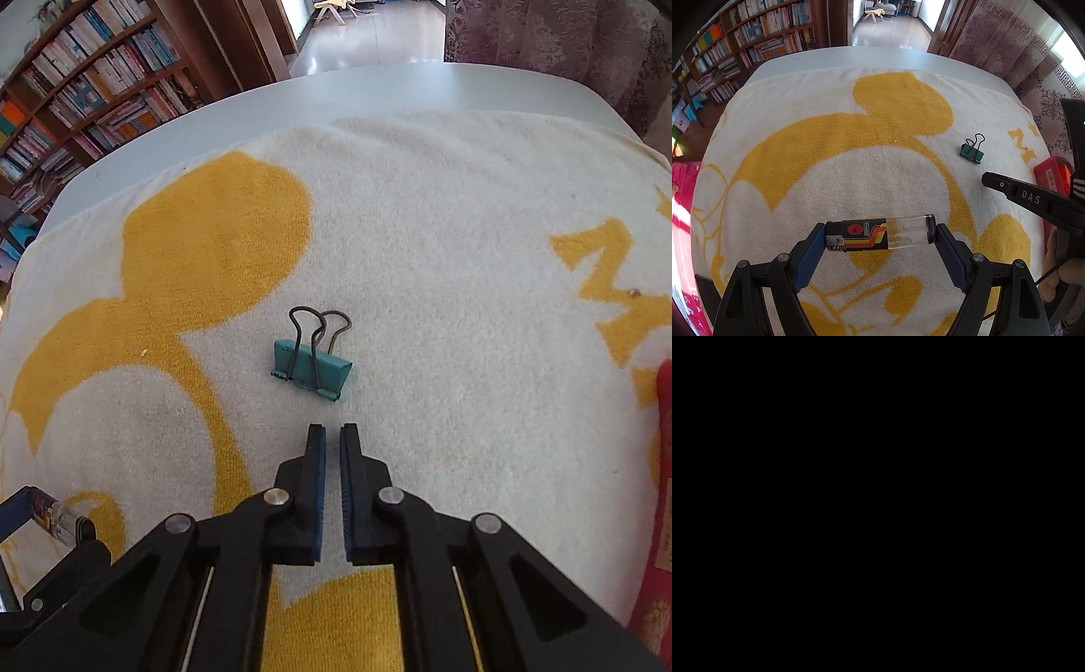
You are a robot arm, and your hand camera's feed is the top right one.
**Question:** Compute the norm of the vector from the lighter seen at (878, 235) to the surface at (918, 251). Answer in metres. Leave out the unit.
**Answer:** 0.064

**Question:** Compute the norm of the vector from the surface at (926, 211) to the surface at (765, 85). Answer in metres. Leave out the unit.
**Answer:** 0.359

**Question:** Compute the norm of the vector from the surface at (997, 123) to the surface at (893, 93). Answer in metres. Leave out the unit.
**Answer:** 0.203

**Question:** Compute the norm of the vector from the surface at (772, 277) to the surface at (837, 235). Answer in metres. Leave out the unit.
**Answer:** 0.057

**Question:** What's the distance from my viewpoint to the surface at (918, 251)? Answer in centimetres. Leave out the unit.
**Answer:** 14.5

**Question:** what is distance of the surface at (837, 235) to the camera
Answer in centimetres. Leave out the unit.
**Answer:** 10.5

